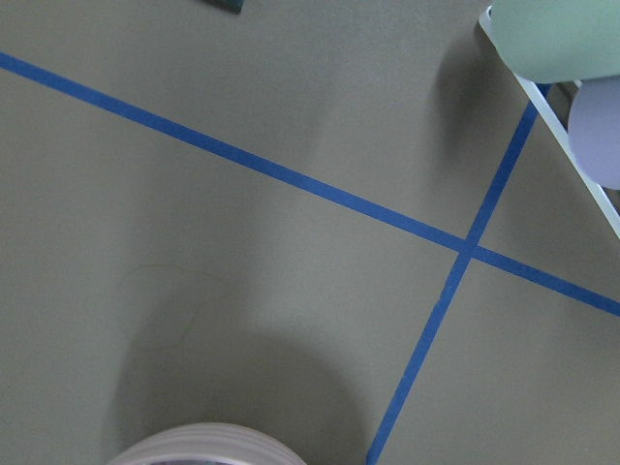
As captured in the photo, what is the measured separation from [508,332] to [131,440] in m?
0.300

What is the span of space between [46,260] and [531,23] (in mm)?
345

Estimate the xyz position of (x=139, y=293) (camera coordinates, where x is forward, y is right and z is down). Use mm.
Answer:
(331, -127, 46)

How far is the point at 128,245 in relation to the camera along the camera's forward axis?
0.326 meters

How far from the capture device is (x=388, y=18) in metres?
0.307

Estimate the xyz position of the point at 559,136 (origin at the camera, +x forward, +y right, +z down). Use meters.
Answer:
(0.313, 0.174, -0.067)

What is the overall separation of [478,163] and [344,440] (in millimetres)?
233

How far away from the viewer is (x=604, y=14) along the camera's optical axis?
19.1cm

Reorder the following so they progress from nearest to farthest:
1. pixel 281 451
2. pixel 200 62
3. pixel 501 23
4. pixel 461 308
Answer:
pixel 501 23
pixel 281 451
pixel 200 62
pixel 461 308

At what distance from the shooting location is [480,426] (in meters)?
0.348

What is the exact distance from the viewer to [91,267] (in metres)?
0.328

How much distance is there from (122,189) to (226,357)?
145 mm

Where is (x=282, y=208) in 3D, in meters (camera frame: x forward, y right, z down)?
(0.324, -0.021, -0.016)

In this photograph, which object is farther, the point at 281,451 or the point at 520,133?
the point at 520,133

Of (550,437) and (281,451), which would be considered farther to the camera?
(550,437)

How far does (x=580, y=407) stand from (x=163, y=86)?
1.291 ft

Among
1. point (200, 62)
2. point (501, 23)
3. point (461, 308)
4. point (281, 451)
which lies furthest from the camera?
point (461, 308)

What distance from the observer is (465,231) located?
1.072ft

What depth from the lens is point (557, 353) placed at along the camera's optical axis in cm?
34.0

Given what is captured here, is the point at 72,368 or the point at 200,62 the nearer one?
the point at 200,62

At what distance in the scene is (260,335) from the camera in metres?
0.336

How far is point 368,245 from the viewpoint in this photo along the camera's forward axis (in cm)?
32.8

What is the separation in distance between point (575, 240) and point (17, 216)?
407 millimetres
